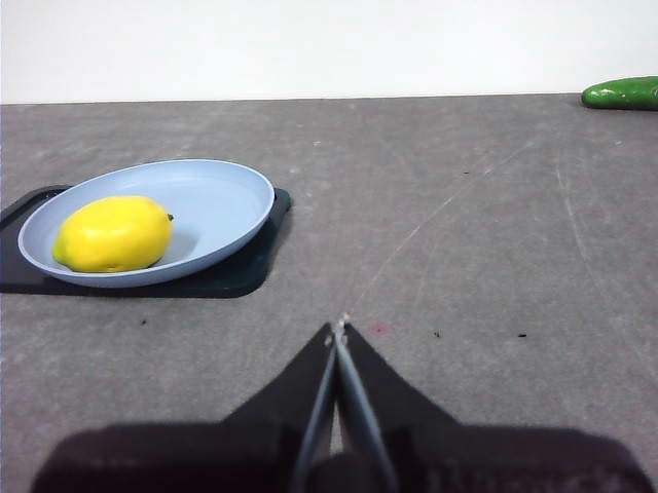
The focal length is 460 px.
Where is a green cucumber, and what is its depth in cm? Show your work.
Location: (635, 92)
Opposite edges: (619, 79), (619, 108)
Size in pixels = 108 - 79 = 29 px
Physical size: about 3.8 cm
Depth = focal length * physical size / size in pixels = 460 * 3.8 / 29 = 60.3 cm
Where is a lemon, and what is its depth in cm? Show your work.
Location: (115, 233)
Opposite edges: (112, 196), (112, 271)
Size in pixels = 271 - 196 = 75 px
Physical size: about 5.4 cm
Depth = focal length * physical size / size in pixels = 460 * 5.4 / 75 = 33.1 cm
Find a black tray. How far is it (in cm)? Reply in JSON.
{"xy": [241, 272], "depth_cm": 34.3}
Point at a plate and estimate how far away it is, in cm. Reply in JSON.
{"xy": [218, 200], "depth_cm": 43.0}
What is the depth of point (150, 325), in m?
0.312
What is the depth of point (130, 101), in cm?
76.4
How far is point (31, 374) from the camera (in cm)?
27.9
